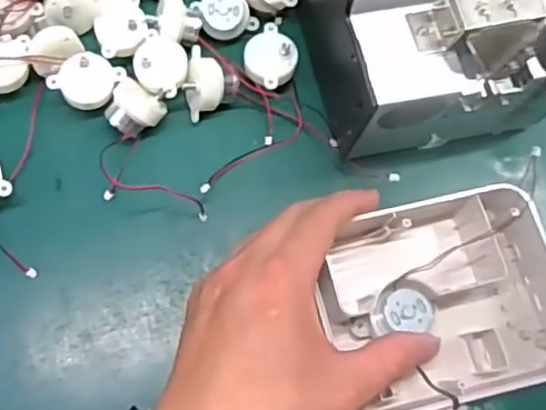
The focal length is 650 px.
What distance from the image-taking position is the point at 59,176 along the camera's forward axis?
14.82 inches

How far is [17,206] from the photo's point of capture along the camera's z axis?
14.34 inches

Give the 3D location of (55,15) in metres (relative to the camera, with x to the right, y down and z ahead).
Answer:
(-0.134, -0.117, 0.379)

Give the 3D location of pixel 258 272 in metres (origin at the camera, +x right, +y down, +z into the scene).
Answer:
(-0.007, 0.031, 0.304)

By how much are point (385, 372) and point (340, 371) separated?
0.025 m

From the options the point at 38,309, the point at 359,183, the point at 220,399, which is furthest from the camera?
the point at 359,183

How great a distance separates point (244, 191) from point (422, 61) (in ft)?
0.425

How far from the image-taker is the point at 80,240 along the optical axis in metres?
0.367

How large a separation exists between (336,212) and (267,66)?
0.109 meters

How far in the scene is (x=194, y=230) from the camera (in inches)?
14.99

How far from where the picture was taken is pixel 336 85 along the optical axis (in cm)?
37.7

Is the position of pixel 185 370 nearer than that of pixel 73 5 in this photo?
Yes

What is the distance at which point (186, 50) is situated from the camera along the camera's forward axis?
383 millimetres

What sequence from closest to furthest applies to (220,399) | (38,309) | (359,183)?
(220,399), (38,309), (359,183)

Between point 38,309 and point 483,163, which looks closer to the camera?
point 38,309

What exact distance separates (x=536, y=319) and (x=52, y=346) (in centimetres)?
26.4

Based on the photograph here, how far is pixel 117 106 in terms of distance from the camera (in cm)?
36.6

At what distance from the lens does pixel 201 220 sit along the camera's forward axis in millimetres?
381

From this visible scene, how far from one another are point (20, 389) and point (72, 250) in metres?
0.077

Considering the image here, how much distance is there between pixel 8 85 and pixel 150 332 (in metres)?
0.166

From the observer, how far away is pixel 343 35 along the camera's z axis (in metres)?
0.348

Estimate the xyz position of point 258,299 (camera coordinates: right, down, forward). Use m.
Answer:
(-0.007, 0.042, 0.295)

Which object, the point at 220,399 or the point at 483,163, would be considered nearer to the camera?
the point at 220,399
